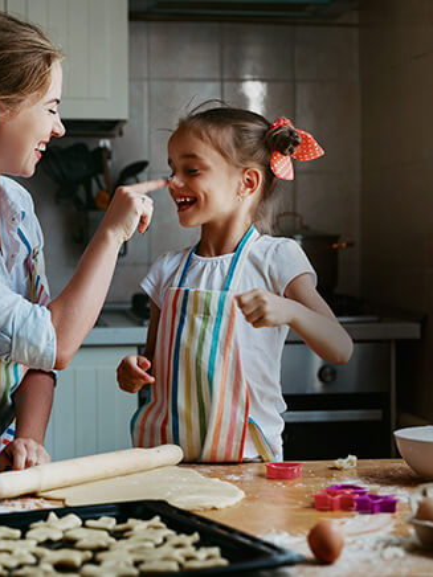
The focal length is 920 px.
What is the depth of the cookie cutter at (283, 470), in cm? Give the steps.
Edges: (265, 470), (302, 470)
True size parallel to the image plane ≈ 4.9 cm
Apparent size = 302 - 265 = 37 px
Depth = focal length · true size / apparent size = 920 · 4.9 / 37 = 121.8 cm
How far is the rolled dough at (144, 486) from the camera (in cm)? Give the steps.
Edges: (52, 490), (244, 498)
True size parallel to the image plane ≈ 24.0 cm
Apparent size = √((244 - 52)² + (498 - 490)²) = 192 px
Depth = focal length · true size / apparent size = 920 · 24.0 / 192 = 115.0 cm
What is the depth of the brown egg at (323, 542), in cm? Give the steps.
Edges: (326, 520), (326, 565)
True size parallel to the image plane ≈ 4.3 cm
Apparent size = 565 - 520 = 45 px
Depth = focal length · true size / apparent size = 920 · 4.3 / 45 = 87.9 cm
